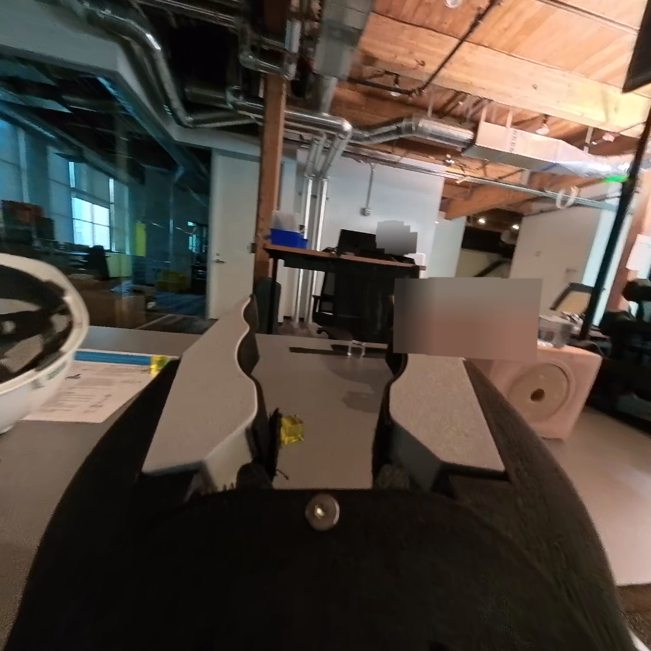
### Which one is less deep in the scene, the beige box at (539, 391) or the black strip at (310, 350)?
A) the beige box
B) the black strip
A

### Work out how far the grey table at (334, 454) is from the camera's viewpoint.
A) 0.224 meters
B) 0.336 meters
B

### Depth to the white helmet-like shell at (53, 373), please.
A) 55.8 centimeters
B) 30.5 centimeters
B

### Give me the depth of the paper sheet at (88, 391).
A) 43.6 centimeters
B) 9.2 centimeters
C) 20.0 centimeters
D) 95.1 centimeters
A

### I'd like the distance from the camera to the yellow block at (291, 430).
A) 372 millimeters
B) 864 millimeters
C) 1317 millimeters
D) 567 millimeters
A

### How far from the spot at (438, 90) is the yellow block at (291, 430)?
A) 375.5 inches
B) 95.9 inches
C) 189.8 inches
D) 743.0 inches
C

